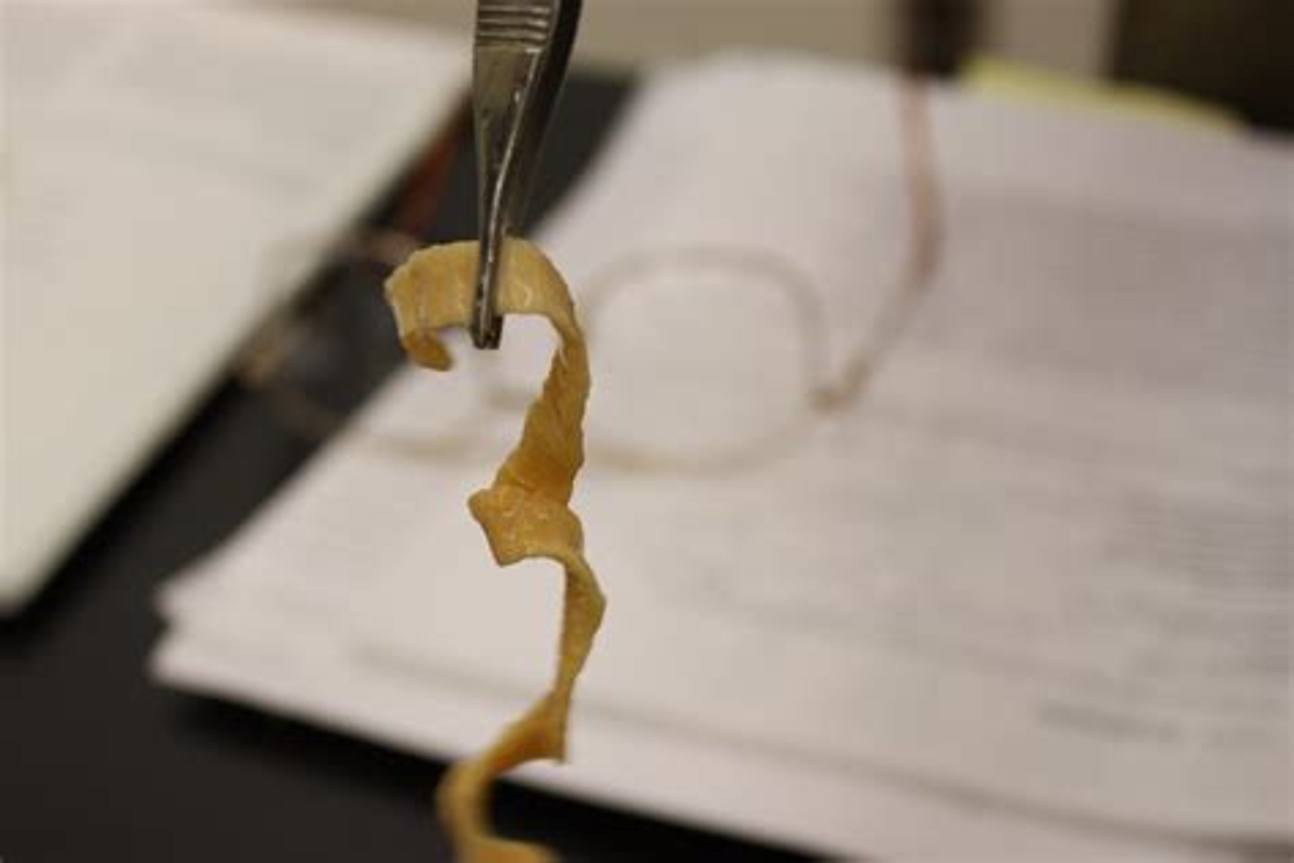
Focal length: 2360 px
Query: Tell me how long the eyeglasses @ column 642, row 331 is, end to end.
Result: Roughly 13.7 centimetres.
